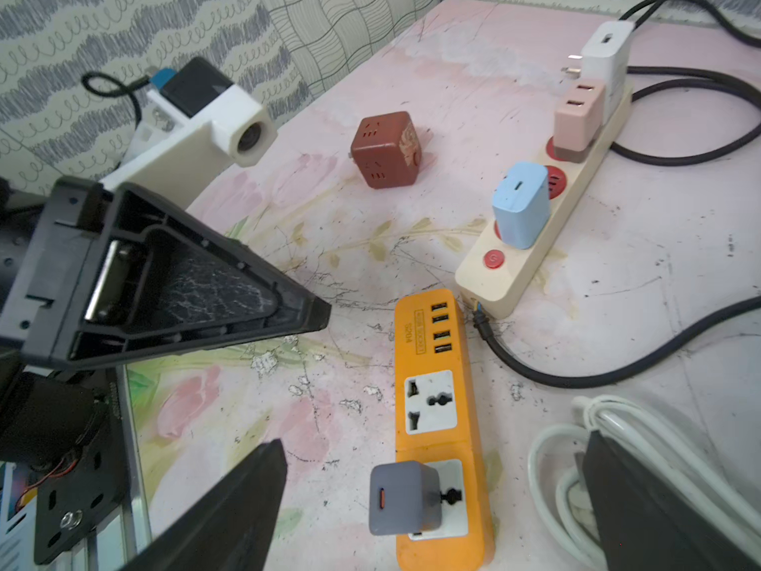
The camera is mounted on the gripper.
Which is the farther of the plug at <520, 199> and the cube at <386, 151> from the gripper's fingertips?
[A] the cube
[B] the plug
A
As the frame is displayed, does the cube at <386, 151> sit down or up from the orange socket strip?
[A] down
[B] up
B
